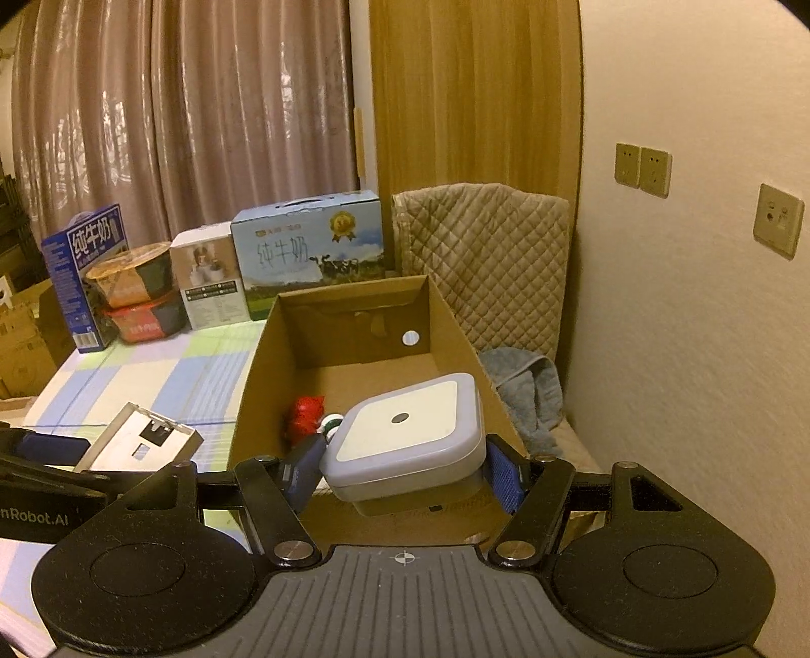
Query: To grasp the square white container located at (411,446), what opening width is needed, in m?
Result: approximately 0.054 m
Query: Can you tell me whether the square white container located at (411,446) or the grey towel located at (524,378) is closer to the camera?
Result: the square white container
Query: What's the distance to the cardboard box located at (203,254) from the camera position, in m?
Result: approximately 0.612 m
